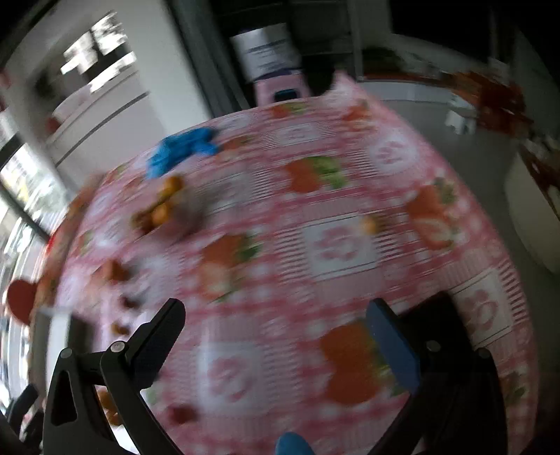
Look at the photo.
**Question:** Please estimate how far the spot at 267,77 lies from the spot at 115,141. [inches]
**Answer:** ~44.3 inches

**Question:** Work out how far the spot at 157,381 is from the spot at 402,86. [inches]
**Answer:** ~86.2 inches

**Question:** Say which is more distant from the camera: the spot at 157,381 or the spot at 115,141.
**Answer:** the spot at 115,141

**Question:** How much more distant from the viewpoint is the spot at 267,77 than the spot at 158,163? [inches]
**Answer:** ~22.8 inches

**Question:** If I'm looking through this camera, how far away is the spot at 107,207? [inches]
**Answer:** ~15.8 inches

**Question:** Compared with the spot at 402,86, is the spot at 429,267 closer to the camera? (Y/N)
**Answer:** Y

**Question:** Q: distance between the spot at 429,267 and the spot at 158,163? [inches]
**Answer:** ~19.7 inches

